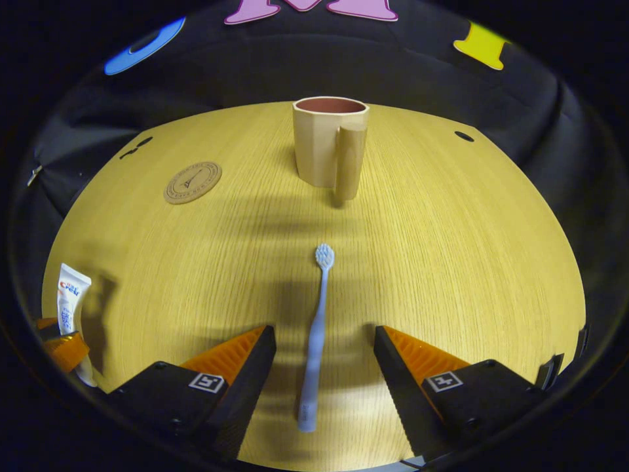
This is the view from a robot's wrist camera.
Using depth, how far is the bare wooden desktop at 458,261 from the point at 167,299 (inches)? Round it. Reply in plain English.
Straight-line distance, the bare wooden desktop at 458,261 to the point at 167,299: 12in.
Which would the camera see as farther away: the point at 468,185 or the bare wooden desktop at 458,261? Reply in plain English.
Out of the point at 468,185 and the bare wooden desktop at 458,261, the one further from the camera is the point at 468,185.
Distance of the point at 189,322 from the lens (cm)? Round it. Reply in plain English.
Looking through the camera, the point at 189,322 is about 15cm away.
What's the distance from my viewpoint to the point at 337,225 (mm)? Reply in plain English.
The camera is separated from the point at 337,225 by 209mm.
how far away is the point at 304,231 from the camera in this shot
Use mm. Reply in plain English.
The point at 304,231 has a depth from the camera of 205mm.
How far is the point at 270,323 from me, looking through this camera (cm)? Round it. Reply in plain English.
The point at 270,323 appears at a camera distance of 15cm.
